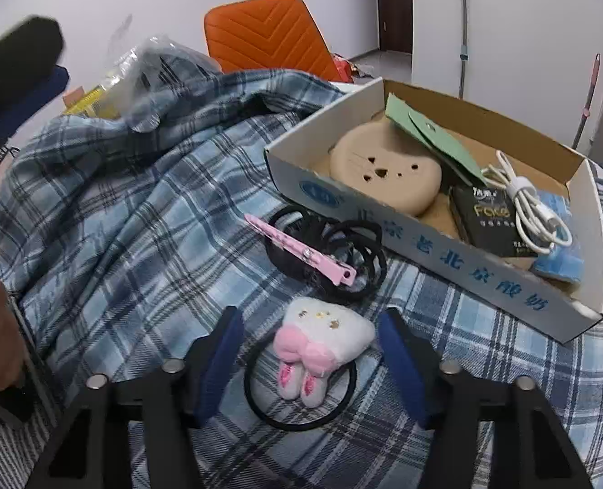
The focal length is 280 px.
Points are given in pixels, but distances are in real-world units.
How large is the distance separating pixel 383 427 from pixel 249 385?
69 mm

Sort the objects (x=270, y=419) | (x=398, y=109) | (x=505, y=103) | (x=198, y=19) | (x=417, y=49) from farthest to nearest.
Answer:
1. (x=198, y=19)
2. (x=417, y=49)
3. (x=505, y=103)
4. (x=398, y=109)
5. (x=270, y=419)

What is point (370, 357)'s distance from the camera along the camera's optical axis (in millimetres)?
125

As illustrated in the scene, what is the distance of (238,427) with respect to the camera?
0.112 metres

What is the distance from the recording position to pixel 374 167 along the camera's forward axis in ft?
0.601

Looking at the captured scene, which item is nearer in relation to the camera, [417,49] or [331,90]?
[331,90]

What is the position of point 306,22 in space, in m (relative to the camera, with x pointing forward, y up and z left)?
(0.688, 0.716, -0.012)

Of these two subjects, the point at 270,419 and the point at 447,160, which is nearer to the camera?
the point at 270,419

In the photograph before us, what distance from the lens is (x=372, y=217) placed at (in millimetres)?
155

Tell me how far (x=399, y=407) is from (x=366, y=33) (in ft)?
13.049

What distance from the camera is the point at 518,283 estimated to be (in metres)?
0.108

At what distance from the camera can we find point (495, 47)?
722 millimetres

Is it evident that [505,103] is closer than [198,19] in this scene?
Yes

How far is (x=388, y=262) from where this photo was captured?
0.165 metres

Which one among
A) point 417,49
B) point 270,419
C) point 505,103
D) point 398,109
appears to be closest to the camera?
point 270,419

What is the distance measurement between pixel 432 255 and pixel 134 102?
0.299m

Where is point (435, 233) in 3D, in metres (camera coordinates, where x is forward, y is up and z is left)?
(0.127, 0.005, -0.067)

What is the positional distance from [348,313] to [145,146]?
0.267m

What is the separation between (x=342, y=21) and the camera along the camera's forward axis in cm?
233.7

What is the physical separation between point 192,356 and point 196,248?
0.358 ft

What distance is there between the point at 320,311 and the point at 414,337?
0.047 m

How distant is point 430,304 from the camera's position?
0.143 meters

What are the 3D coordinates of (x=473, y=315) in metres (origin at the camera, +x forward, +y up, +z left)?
(0.134, -0.041, -0.098)
